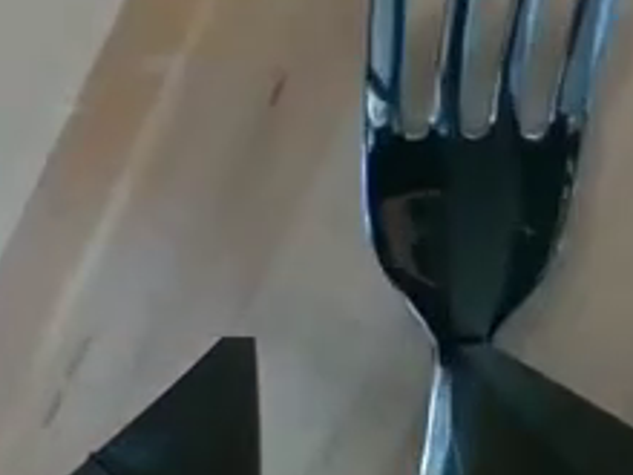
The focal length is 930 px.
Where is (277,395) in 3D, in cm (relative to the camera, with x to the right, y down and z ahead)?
(-0.5, 2.0, 11.9)

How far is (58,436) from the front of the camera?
122 millimetres

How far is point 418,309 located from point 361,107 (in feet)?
0.09

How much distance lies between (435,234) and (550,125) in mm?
17

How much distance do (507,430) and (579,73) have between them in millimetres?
38

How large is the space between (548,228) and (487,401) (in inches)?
0.93

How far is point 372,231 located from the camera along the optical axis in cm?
10.8

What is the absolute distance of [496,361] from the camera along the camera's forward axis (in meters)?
0.10

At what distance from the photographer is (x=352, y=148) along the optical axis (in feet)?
0.34

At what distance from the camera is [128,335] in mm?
115

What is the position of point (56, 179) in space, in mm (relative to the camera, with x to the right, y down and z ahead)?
(-30, -7, 105)

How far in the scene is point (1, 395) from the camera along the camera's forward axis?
0.12 meters

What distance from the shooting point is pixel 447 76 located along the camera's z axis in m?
0.10

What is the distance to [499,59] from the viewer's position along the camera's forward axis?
9.9cm

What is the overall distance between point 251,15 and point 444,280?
0.04 m

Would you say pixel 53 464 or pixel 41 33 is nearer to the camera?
pixel 41 33

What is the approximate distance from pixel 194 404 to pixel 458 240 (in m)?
0.04

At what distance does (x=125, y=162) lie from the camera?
10.4cm

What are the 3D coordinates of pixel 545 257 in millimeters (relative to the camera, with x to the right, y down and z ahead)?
(26, 2, 108)
